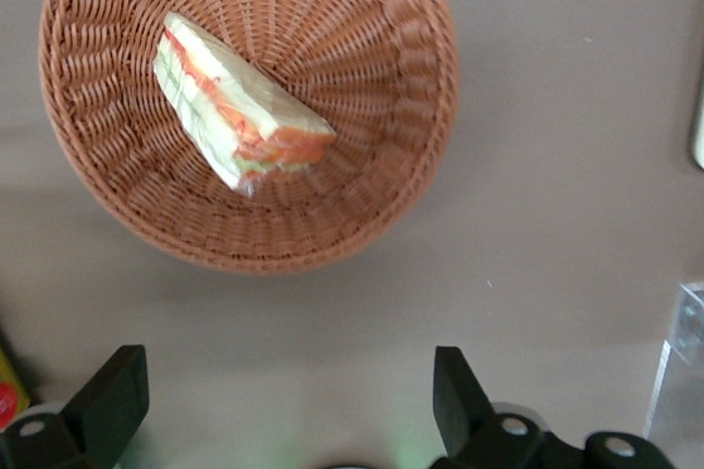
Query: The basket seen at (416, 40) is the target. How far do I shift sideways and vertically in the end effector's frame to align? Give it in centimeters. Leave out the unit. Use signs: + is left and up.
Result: (-7.5, 13.2)
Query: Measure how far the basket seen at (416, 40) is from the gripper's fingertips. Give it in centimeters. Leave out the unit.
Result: 26.2
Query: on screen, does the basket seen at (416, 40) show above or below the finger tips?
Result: above
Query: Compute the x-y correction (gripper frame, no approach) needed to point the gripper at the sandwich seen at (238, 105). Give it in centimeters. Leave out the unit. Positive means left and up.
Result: (4.3, 8.4)
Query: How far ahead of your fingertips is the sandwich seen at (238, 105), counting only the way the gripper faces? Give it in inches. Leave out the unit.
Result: 5.8
